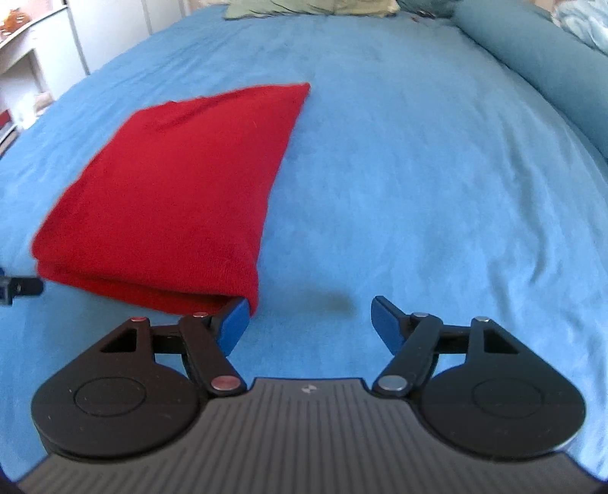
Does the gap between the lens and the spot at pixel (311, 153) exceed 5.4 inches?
yes
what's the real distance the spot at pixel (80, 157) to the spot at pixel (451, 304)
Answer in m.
roughly 0.367 meters
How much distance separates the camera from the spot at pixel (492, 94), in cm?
roughly 30.1 centimeters
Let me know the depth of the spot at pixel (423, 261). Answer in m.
roughly 0.147 meters
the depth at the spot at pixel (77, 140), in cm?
roughly 25.8 centimeters
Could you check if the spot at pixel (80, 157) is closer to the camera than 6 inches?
no
